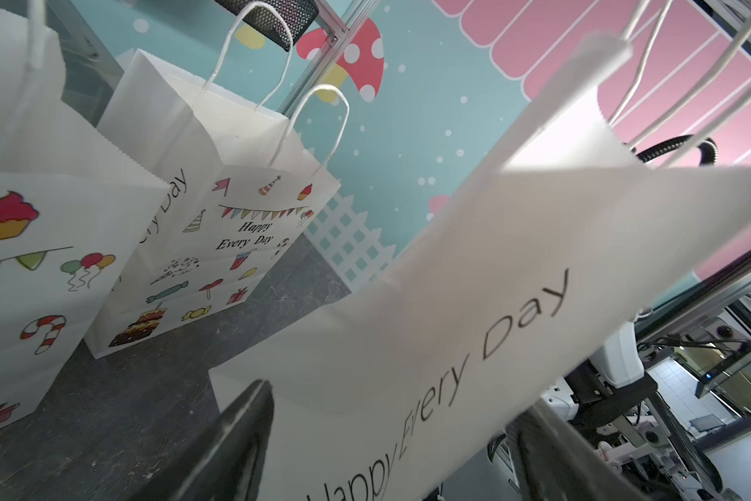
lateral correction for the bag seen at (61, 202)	Left.
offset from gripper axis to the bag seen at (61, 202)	Left: 0.153 m; up: 0.039 m.
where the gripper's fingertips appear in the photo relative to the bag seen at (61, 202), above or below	Below.
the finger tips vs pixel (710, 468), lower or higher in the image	Higher.
